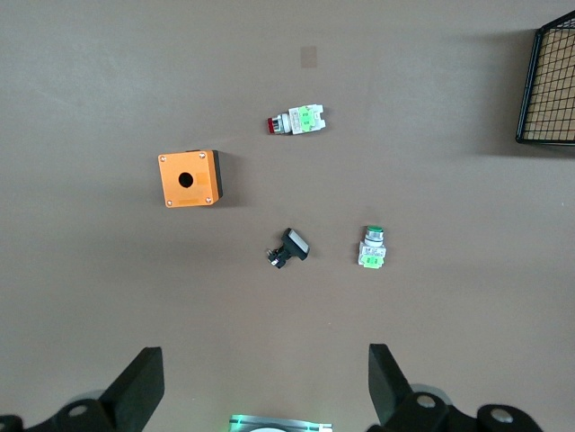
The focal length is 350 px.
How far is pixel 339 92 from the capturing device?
1.703 feet

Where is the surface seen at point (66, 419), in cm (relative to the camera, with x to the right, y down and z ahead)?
(-6.4, 5.7, 9.9)

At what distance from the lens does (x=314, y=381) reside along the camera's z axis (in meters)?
0.642

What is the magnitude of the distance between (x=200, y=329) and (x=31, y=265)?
1.043ft

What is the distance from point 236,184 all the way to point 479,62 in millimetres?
404

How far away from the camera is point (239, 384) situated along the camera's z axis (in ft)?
2.137

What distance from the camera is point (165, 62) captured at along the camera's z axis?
20.44 inches

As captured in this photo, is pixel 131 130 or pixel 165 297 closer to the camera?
pixel 131 130

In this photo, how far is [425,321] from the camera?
1.979 ft

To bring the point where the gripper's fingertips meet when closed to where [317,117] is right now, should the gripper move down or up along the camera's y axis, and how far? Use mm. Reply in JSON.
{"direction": "up", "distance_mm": 213}

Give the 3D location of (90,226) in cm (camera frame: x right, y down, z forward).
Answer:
(-33.9, 1.1, 58.7)

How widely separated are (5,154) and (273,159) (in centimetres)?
43.8

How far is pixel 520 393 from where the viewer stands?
0.630m

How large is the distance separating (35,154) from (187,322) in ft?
1.232

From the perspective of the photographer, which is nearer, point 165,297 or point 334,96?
point 334,96

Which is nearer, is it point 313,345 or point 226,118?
point 226,118

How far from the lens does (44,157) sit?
562mm

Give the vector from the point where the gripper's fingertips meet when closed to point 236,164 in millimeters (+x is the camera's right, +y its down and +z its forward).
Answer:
(-74, -150, 387)

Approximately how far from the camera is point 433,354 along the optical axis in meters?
0.618

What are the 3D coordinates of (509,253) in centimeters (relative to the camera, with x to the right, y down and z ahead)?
(36.1, 5.5, 56.7)

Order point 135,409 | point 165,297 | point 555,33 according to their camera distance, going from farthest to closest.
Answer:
point 165,297 > point 555,33 > point 135,409

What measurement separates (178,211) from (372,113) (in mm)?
346

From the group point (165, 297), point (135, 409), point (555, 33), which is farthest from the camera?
point (165, 297)

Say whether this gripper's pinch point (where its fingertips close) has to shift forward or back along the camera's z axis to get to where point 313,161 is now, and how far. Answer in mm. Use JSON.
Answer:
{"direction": "forward", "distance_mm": 381}

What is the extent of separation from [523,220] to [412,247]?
0.179m

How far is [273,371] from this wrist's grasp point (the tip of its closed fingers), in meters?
0.524

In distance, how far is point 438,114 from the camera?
0.521m
